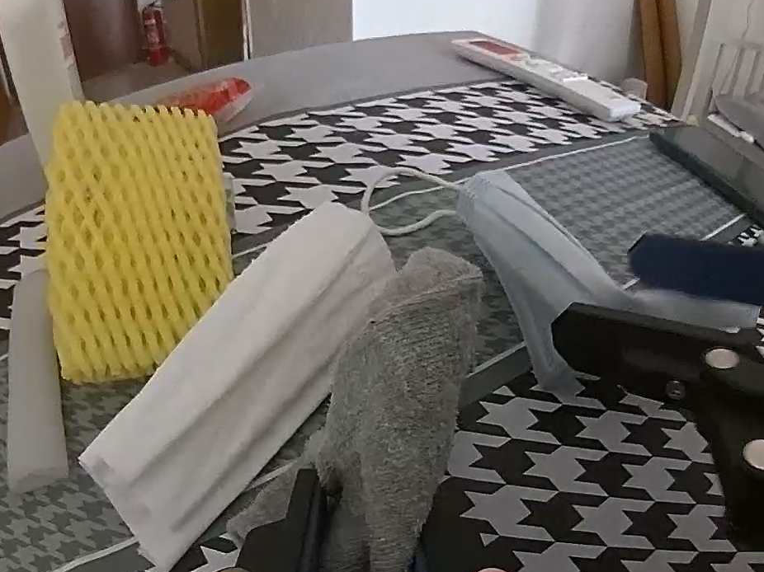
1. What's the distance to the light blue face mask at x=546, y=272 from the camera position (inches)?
Maybe 6.0 in.
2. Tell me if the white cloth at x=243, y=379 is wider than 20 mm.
Yes
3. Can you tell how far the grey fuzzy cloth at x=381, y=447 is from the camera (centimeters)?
The grey fuzzy cloth at x=381, y=447 sits about 9.0 cm away.
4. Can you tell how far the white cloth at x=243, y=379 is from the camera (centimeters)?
Roughly 14.2 cm from the viewpoint.
